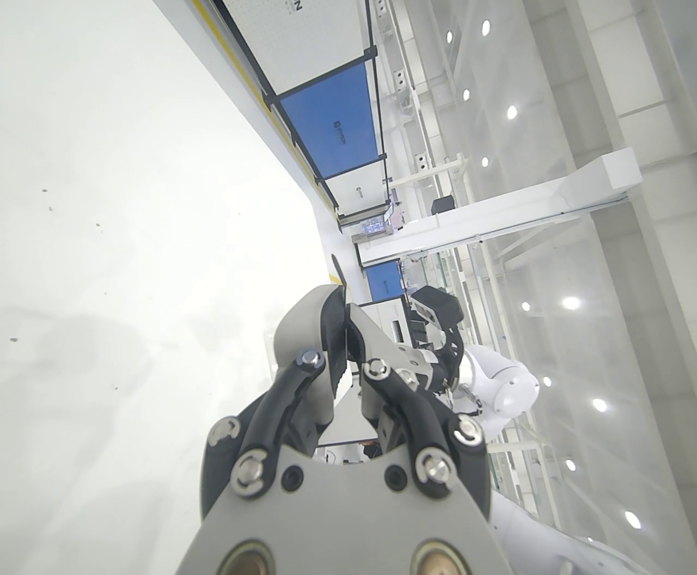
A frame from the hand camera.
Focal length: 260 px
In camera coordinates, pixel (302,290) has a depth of 22 inches.
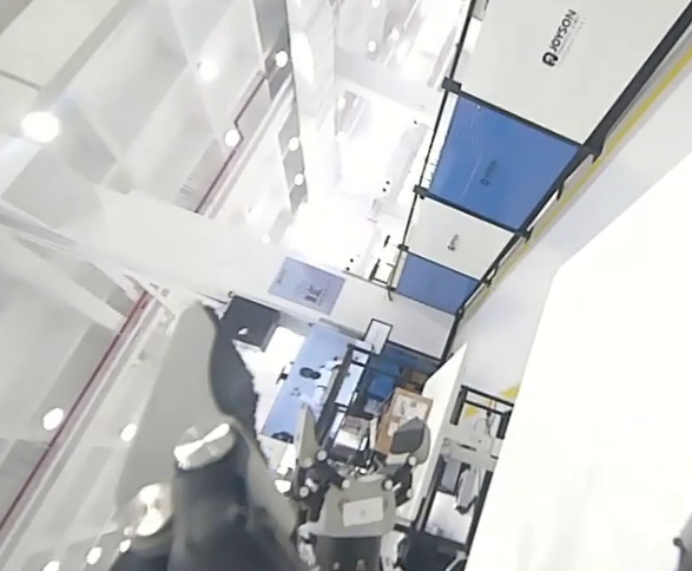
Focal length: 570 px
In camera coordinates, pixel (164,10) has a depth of 278 inches.
